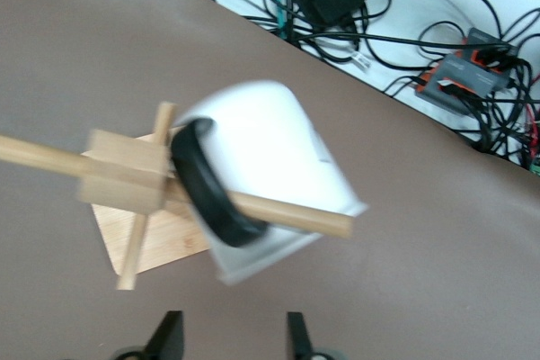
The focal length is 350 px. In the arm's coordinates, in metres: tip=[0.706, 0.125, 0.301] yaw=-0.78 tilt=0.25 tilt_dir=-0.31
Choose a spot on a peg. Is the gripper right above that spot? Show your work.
Peg: pixel (306, 220)
Where the gripper would land: (197, 263)
Error right in the image ≈ 0.025 m
Error up in the image ≈ 0.057 m
Image right, in the arm's axes = (cos(yaw), sin(yaw)) = (cos(-0.78), sin(-0.78)) = (0.711, -0.703)
Image up, in the arm's axes = (-sin(yaw), cos(yaw)) = (0.703, 0.711)
Move = error right × image right + error up × image up = 0.025 × (0.711, -0.703) + 0.057 × (0.703, 0.711) = (0.058, 0.023) m
Goal = tip + move = (0.706, 0.125) + (0.058, 0.023) = (0.764, 0.148) m
Distance to move = √(0.058² + 0.023²) = 0.062 m
Lined up (within 0.02 m)? 0.062 ≥ 0.02, so no
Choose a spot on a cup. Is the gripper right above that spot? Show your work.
Cup: pixel (275, 152)
Where the gripper would land: (197, 263)
Error right in the image ≈ 0.020 m
Error up in the image ≈ 0.089 m
Image right, in the arm's axes = (cos(yaw), sin(yaw)) = (cos(-0.78), sin(-0.78)) = (0.711, -0.703)
Image up, in the arm's axes = (-sin(yaw), cos(yaw)) = (0.703, 0.711)
Move = error right × image right + error up × image up = 0.020 × (0.711, -0.703) + 0.089 × (0.703, 0.711) = (0.077, 0.049) m
Goal = tip + move = (0.706, 0.125) + (0.077, 0.049) = (0.783, 0.174) m
Distance to move = √(0.077² + 0.049²) = 0.091 m
Lined up (within 0.02 m)? 0.091 ≥ 0.02, so no
